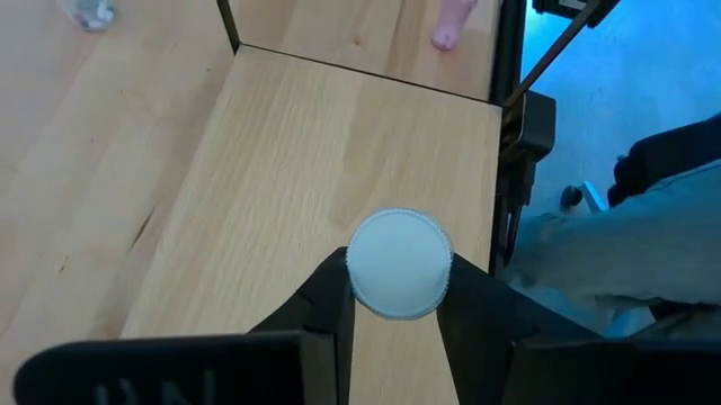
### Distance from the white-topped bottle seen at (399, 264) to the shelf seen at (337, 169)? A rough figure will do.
16cm

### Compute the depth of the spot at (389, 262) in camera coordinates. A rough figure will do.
9cm

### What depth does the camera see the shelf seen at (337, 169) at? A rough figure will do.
24cm

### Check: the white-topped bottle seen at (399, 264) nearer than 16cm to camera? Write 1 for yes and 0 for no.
1

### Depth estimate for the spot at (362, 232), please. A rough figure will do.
9cm

